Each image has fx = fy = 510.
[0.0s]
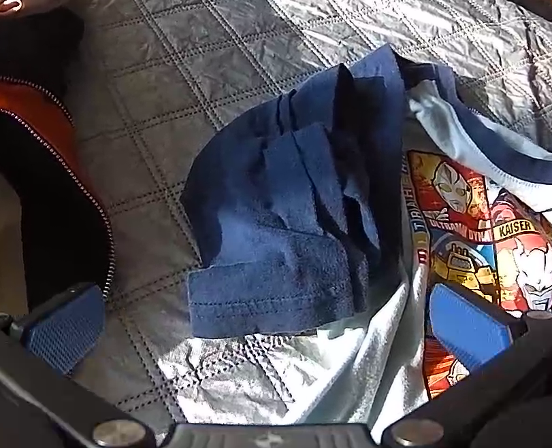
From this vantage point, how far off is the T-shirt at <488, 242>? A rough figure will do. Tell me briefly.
I'd estimate 0.29 m.

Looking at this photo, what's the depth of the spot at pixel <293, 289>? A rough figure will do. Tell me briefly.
It's roughly 0.23 m from the lens.

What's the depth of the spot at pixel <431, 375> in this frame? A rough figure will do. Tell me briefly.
About 0.25 m from the camera.

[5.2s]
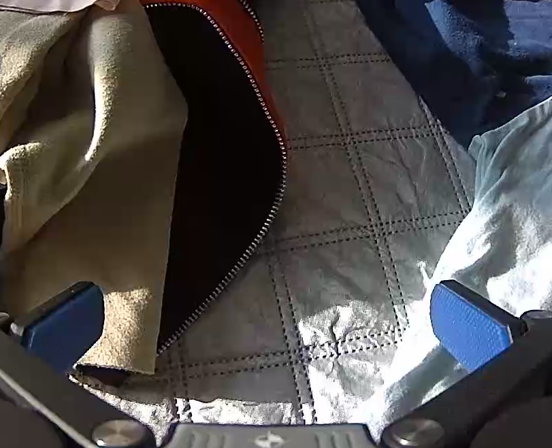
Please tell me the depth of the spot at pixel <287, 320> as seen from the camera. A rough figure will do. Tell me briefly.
About 0.21 m from the camera.

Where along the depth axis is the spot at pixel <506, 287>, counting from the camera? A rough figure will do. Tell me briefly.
0.23 m or so.

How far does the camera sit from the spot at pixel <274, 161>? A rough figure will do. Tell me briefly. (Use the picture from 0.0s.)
I'd say 0.26 m.

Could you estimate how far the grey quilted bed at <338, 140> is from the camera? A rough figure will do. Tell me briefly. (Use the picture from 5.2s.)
It's 0.25 m away.

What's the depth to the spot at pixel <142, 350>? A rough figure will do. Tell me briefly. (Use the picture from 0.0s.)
Estimated at 0.23 m.

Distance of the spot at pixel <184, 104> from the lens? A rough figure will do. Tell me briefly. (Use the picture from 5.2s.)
It's about 0.21 m away.

